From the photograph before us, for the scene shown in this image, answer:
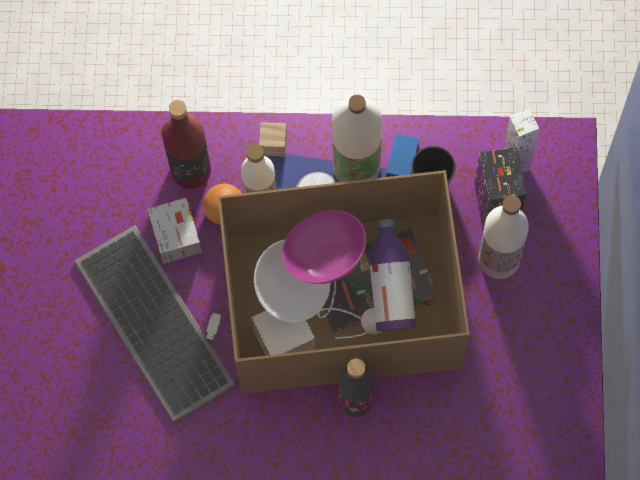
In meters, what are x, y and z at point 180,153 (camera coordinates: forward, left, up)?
(3.464, 0.248, 0.154)

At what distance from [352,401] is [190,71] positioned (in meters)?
1.30

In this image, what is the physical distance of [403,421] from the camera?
3486 millimetres

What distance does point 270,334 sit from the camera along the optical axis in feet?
11.27

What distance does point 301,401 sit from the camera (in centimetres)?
350.1

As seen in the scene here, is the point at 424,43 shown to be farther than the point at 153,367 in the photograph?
Yes

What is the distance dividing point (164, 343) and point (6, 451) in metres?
0.34

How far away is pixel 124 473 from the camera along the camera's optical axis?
3463mm

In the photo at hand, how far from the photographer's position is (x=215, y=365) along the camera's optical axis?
350.7 centimetres

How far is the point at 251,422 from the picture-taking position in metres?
3.49

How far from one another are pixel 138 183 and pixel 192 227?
0.16m

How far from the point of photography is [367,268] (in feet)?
11.68

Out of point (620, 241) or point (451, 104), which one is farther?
point (451, 104)

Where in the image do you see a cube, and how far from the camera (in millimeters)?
(273, 138), 3613 millimeters

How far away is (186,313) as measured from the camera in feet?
11.62

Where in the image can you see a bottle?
[356, 139]

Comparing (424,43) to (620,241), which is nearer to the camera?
(620,241)

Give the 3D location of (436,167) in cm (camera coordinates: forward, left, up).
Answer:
(361.6, -21.6, 13.4)

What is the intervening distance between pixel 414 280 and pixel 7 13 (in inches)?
56.46
